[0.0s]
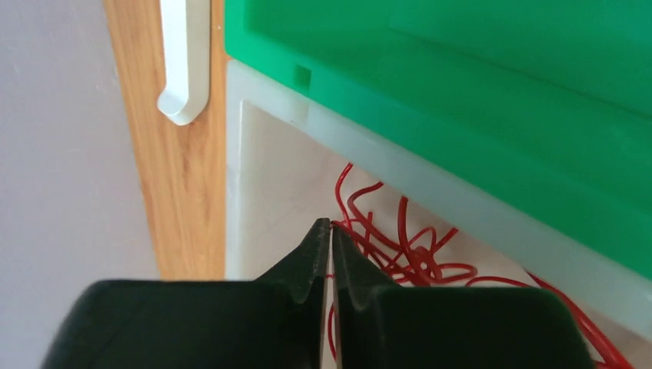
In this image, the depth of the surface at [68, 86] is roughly 342 mm.
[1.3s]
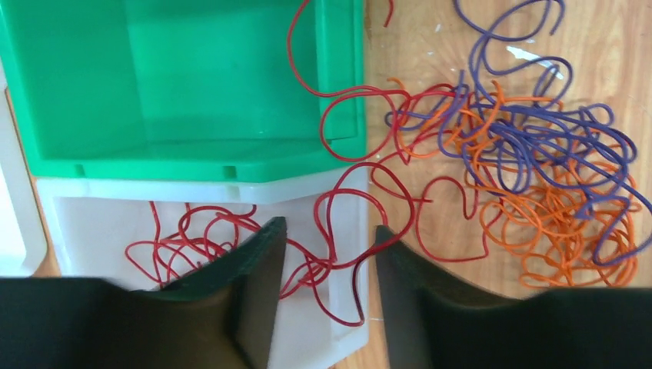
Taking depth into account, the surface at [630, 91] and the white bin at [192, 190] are 234 mm apart.
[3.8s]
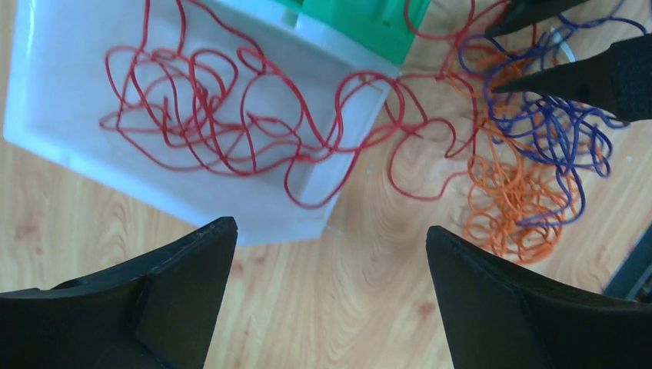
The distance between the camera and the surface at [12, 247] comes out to 294 mm.
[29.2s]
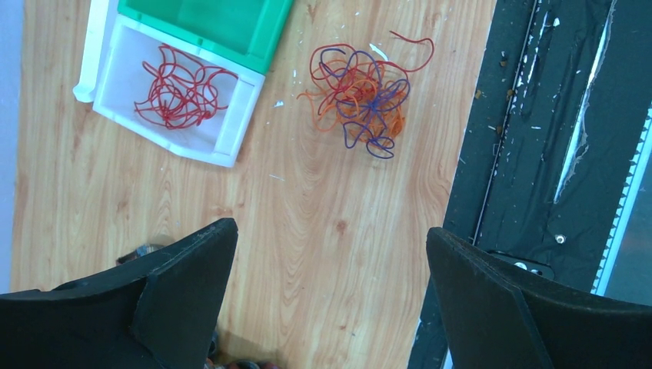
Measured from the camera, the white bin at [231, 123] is 396 mm away.
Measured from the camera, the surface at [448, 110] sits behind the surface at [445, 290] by 243 mm.
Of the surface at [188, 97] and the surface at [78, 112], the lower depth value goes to the surface at [188, 97].
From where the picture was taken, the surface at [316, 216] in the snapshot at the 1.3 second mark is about 186 mm away.
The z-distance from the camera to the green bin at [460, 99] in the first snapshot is 78 mm.
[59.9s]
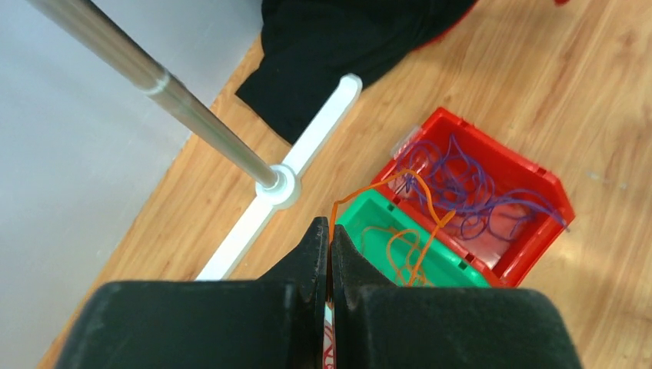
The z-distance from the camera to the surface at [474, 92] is 443 mm.
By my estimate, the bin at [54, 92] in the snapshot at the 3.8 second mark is 170 mm from the camera.
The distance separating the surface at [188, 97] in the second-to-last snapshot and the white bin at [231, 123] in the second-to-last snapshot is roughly 100 mm.
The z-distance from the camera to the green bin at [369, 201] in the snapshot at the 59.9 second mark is 356 mm.
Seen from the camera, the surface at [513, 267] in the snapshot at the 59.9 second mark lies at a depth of 333 mm.
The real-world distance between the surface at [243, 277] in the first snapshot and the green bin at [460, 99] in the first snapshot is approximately 128 mm.
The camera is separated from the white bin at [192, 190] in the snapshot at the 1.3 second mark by 161 mm.
